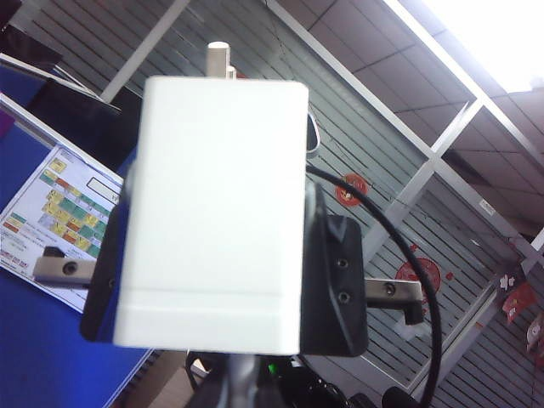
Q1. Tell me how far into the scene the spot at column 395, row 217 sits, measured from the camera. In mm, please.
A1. 2010 mm

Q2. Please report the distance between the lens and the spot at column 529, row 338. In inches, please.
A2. 91.1 in

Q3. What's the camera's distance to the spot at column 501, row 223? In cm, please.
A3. 211.7 cm

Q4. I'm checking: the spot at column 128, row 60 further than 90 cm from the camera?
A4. Yes

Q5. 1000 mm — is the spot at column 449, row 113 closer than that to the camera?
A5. No

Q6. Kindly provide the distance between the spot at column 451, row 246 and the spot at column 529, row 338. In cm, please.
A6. 83.1 cm

